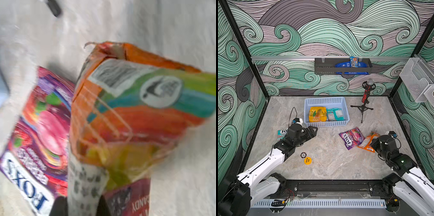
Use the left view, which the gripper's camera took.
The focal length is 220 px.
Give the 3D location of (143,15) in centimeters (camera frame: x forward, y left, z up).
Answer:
(25.1, -3.6, 9.4)

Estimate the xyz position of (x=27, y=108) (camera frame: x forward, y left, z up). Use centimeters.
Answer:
(26.8, 10.5, -0.1)

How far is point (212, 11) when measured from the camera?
224 millimetres

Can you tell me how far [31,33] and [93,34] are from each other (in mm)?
108

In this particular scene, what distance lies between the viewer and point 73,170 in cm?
7.1

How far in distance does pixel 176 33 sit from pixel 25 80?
0.665 feet

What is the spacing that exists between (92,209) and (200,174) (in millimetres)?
152

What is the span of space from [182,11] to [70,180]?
0.216 metres

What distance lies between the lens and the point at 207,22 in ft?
0.734

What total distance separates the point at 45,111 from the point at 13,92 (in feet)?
0.297

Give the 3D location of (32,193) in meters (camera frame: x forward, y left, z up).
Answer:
(0.251, 0.093, -0.098)

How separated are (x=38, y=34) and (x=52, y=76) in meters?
0.086

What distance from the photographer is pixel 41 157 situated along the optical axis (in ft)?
0.805

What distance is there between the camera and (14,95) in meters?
0.307

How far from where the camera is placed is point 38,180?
24.6 cm

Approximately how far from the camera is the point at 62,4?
301 millimetres

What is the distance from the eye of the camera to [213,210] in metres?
0.188

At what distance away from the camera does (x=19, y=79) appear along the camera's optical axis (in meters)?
0.309
